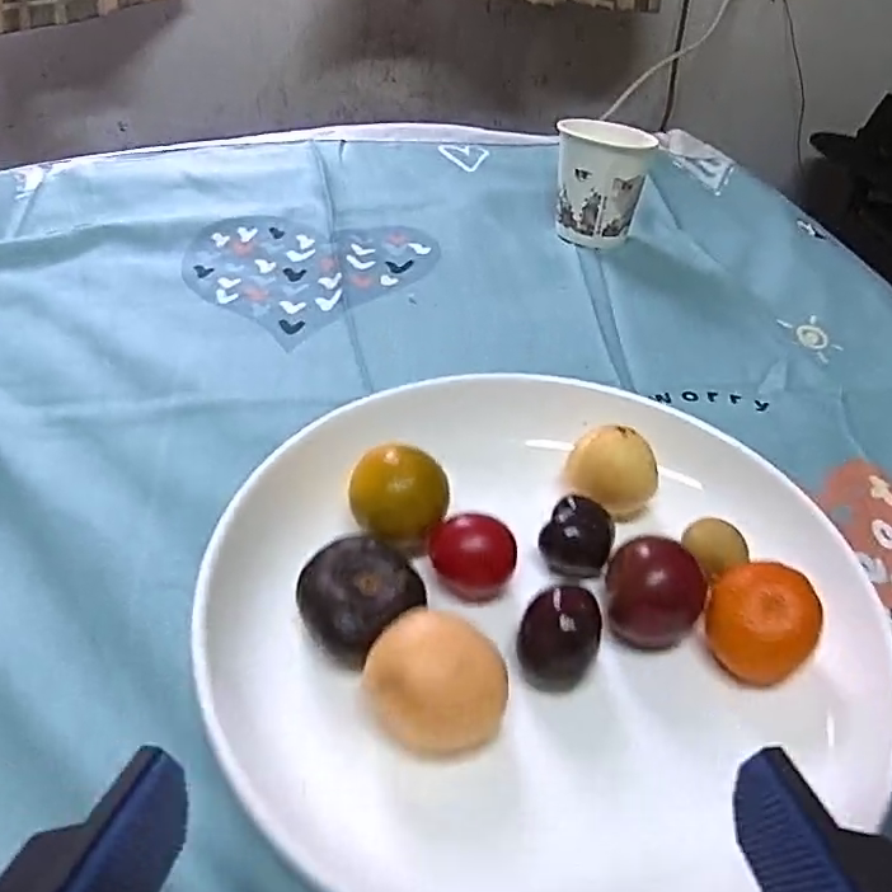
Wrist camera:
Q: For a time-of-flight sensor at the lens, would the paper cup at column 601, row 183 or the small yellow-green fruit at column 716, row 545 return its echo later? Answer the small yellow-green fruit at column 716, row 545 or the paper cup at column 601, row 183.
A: The paper cup
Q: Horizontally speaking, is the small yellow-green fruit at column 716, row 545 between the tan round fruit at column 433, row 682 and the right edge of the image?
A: Yes
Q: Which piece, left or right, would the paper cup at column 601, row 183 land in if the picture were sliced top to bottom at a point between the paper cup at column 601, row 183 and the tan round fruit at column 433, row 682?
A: Right
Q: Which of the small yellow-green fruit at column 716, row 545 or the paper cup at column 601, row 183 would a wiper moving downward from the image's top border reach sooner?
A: The paper cup
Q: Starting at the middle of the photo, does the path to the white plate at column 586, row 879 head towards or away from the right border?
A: Towards
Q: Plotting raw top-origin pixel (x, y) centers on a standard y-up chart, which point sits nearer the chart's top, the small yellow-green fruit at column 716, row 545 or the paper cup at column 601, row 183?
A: The small yellow-green fruit
